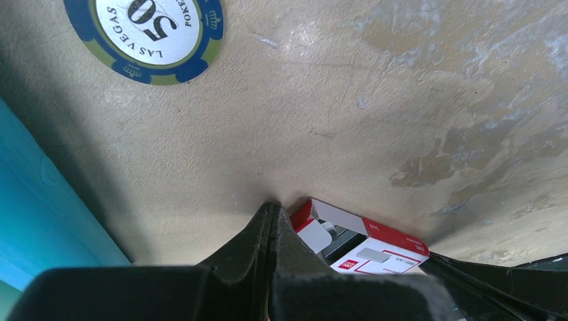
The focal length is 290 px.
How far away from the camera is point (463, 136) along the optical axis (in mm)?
138

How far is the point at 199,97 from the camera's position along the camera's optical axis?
10.0 centimetres

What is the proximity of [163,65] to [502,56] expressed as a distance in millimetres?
124

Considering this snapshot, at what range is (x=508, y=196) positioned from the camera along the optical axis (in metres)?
0.186

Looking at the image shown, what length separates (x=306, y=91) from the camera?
0.106 meters

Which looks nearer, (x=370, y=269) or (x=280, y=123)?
(x=280, y=123)

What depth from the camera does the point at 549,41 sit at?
0.360 feet

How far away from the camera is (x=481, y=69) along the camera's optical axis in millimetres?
113

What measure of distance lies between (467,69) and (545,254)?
0.887ft

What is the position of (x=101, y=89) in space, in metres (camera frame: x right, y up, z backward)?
(-0.060, 0.024, -0.092)

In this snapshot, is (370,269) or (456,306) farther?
(370,269)

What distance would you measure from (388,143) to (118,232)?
137 mm

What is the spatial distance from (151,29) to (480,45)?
0.113m

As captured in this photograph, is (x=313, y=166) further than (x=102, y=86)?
Yes

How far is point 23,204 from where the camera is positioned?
0.273ft

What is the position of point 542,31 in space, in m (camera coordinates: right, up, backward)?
(0.095, 0.049, -0.106)

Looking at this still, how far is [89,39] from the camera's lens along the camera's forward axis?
7.9cm
